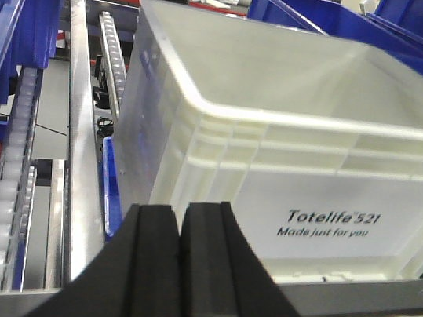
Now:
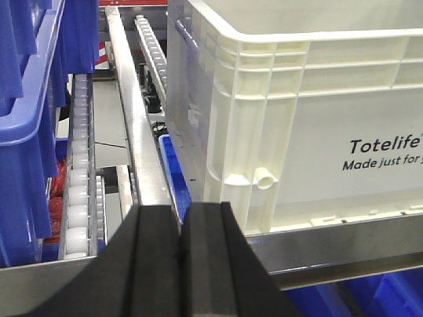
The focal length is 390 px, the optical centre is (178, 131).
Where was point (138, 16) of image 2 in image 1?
[104, 13]
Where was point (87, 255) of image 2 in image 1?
[3, 289]
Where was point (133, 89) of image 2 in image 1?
[83, 99]
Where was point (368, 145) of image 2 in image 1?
[304, 216]
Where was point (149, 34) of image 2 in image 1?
[112, 36]
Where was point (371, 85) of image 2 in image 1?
[318, 165]
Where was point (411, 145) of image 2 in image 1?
[343, 220]
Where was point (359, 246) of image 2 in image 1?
hidden
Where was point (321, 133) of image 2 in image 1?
[264, 202]
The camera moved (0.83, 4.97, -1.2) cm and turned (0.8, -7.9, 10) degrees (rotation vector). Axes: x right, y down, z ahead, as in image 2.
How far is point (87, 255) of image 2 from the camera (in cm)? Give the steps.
In image 1: (3, 289)
Lens distortion: small
Corrected for the turn = (3, 289) rotated by (-0.8, 7.9, -10) degrees = (92, 310)
Disparity in y = 310 - 255 = 55 px
Pixels from centre = 310 - 131 = 179 px
Depth = (focal length * move down - pixels from centre * move ahead) / disparity = (390 * 4.97 - 179 * (-1.2)) / 55 = (1938.3 - (-214.8)) / 55 = 2153.1 / 55 = 39.1 cm
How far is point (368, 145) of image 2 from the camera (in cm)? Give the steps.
In image 1: (304, 216)
Lens distortion: small
Corrected for the turn = (304, 216) rotated by (-0.8, 7.9, -10) degrees = (381, 197)
Disparity in y = 197 - 145 = 52 px
Pixels from centre = 197 - 131 = 66 px
Depth = (focal length * move down - pixels from centre * move ahead) / disparity = (390 * 4.97 - 66 * (-1.2)) / 52 = (1938.3 - (-79.2)) / 52 = 2017.5 / 52 = 38.8 cm
